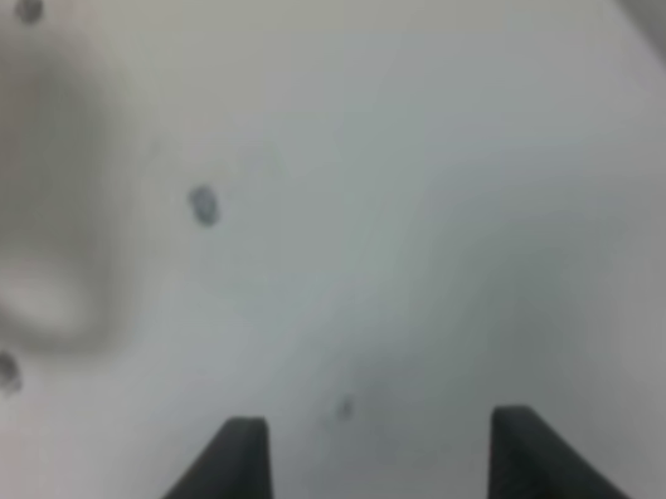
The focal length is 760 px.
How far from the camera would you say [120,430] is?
0.213m

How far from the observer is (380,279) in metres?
0.249

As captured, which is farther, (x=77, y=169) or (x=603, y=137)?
(x=603, y=137)

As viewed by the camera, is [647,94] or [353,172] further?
[647,94]

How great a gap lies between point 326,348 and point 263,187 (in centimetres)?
5.4

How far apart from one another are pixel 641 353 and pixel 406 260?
102 millimetres

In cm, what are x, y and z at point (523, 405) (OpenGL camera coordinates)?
(6.5, -5.3, -26.1)

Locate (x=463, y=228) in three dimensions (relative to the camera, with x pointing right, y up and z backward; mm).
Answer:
(45, 7, -264)

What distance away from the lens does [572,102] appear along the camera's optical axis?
29.2 centimetres

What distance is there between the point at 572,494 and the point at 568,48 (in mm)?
242

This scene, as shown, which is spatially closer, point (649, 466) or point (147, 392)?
point (147, 392)

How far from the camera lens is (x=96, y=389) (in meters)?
0.212

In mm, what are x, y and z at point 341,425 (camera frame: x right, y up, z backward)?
(3, -54, -236)

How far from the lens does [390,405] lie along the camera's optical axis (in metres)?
0.243

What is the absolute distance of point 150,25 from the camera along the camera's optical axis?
0.237m

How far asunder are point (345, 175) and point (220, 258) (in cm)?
5.1

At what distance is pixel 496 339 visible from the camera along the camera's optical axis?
0.859 feet

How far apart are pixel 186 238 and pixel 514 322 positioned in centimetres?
11.7

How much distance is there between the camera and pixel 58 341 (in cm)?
21.0

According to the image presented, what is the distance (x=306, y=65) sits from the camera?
0.253m

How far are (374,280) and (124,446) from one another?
90 millimetres
